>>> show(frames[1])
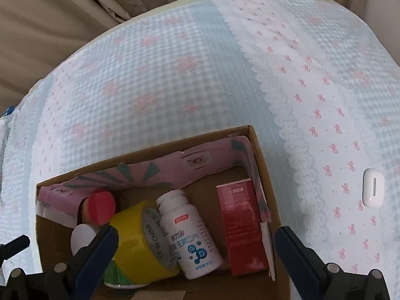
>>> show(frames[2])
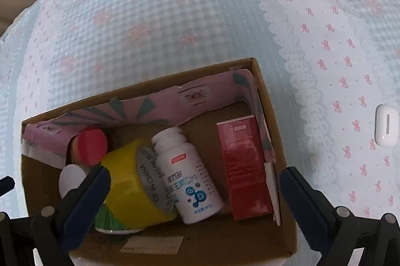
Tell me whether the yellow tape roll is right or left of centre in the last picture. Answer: left
